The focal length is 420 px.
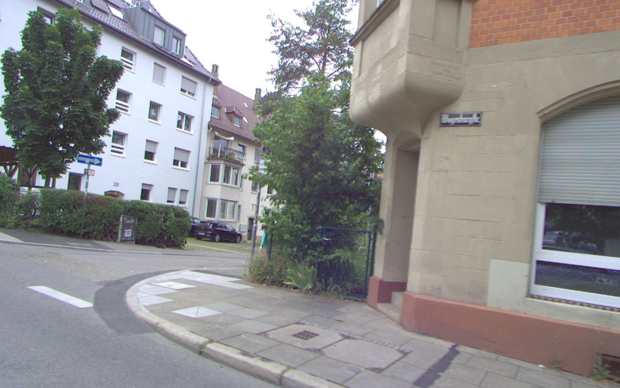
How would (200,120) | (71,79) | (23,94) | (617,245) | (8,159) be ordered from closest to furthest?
(617,245) → (23,94) → (71,79) → (8,159) → (200,120)

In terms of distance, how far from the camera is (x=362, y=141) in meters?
7.77

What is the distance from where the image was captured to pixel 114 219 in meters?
15.7

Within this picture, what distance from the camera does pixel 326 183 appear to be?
799 centimetres

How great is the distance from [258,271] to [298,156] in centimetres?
263

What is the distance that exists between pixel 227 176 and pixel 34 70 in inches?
941

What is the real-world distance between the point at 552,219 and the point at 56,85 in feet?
52.3

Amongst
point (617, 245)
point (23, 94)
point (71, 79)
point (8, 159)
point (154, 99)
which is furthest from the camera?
point (154, 99)

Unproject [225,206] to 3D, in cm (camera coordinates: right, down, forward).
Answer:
(-764, 112, 3859)

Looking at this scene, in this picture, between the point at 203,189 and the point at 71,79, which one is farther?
the point at 203,189

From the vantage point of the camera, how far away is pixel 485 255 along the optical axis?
5305 millimetres

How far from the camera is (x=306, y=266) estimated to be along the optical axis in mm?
8086

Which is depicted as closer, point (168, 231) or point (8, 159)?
point (168, 231)

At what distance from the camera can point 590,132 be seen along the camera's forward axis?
4998 mm

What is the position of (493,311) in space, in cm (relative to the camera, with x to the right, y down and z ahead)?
(230, 141, 508)

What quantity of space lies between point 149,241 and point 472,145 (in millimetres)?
14564

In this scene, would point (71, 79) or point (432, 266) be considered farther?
point (71, 79)

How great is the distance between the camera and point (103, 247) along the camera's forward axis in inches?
548

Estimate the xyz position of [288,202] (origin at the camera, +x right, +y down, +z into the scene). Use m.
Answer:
(-0.45, 0.17, 9.02)

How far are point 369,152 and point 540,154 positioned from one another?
148 inches

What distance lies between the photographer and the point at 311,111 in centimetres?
734

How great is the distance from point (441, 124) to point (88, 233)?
13.8 meters

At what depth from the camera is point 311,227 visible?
27.2 feet
